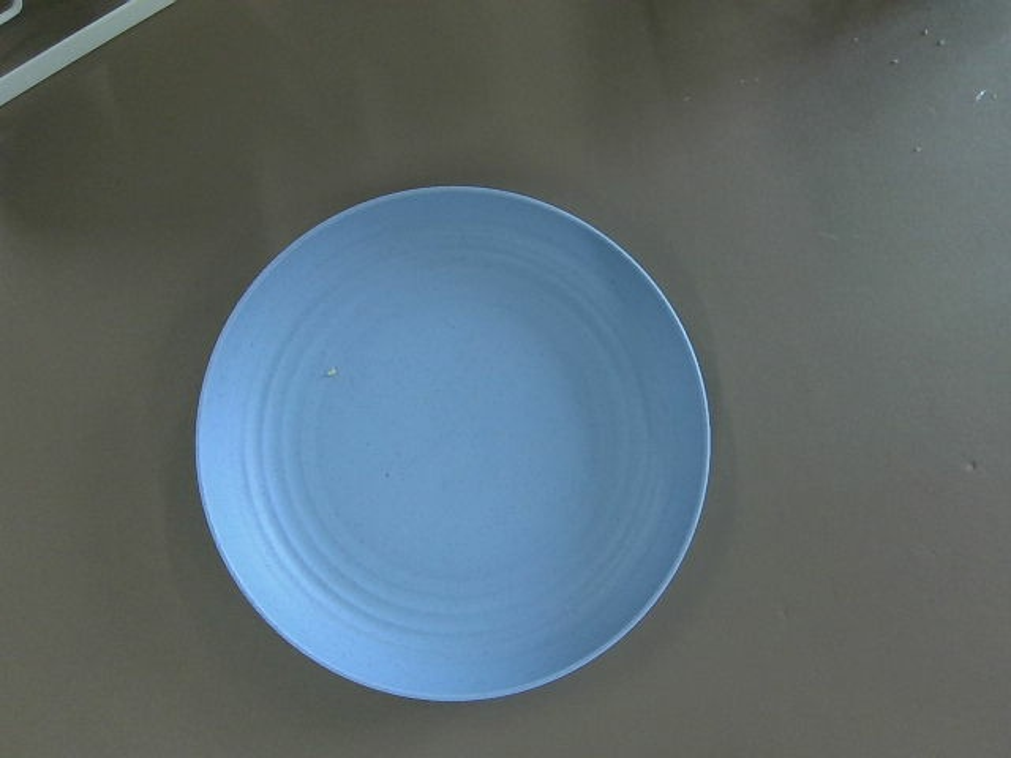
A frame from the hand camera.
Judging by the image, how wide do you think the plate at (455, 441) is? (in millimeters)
229 millimeters.
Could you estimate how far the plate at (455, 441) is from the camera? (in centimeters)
34.8 centimeters.
